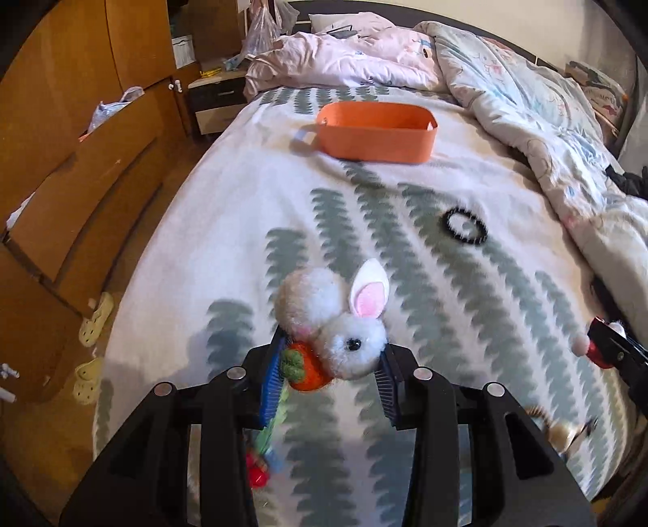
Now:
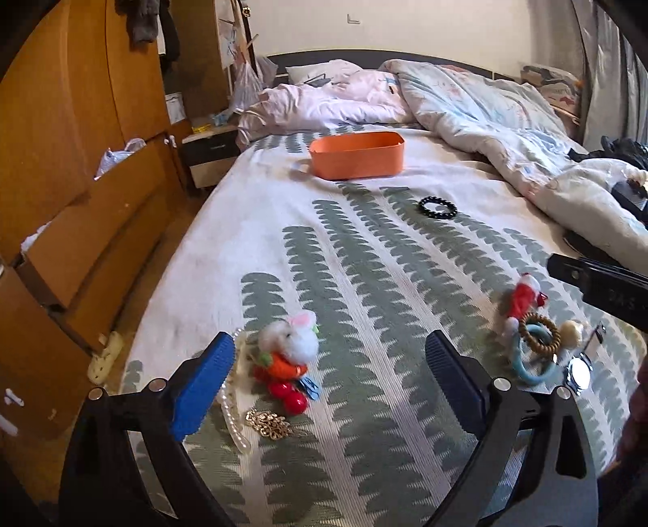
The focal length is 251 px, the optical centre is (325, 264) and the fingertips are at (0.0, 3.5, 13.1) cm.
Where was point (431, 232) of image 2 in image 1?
[452, 265]
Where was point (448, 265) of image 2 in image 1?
[462, 323]
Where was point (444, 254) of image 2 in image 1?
[460, 306]
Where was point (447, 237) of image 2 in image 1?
[469, 281]
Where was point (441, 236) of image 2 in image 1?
[462, 277]
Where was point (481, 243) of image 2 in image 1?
[507, 297]
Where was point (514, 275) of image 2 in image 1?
[532, 352]
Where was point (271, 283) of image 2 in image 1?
[243, 318]
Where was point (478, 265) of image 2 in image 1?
[496, 331]
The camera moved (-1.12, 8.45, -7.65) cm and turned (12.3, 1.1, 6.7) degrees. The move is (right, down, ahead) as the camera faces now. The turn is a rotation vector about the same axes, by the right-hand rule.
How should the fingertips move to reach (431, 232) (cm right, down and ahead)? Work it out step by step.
In image 1: (452, 265)
Lens distortion: small
Corrected for the turn = (452, 265) rotated by (-12.3, -1.1, -6.7) degrees = (451, 304)
Disparity in y = 304 - 232 = 72 px
Pixels from centre = 304 - 264 = 40 px
Depth = (focal length * move down - pixels from centre * move ahead) / disparity = (251 * 8.45 - 40 * (-7.65)) / 72 = (2120.95 - (-306)) / 72 = 2426.95 / 72 = 33.7 cm
Right of the camera: about 15.3 cm
Down from the camera: about -4.7 cm
Offset = (right, down, depth) - fingertips = (15.3, -4.7, 33.7) - (0.0, 3.5, 13.1) = (15.3, -8.2, 20.6) cm
Between the fingers? no
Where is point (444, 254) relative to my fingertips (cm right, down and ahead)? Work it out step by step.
In image 1: (460, 306)
Lens distortion: noticeable, but triangulation still works here
Corrected for the turn = (460, 306) rotated by (-12.3, -1.1, -6.7) degrees = (468, 346)
Disparity in y = 346 - 254 = 92 px
Pixels from centre = 346 - 264 = 82 px
Depth = (focal length * move down - pixels from centre * move ahead) / disparity = (251 * 8.45 - 82 * (-7.65)) / 92 = (2120.95 - (-627.3)) / 92 = 2748.25 / 92 = 29.9 cm
Right of the camera: about 15.3 cm
Down from the camera: about -1.2 cm
Offset = (right, down, depth) - fingertips = (15.3, -1.2, 29.9) - (0.0, 3.5, 13.1) = (15.3, -4.7, 16.8) cm
Between the fingers? no
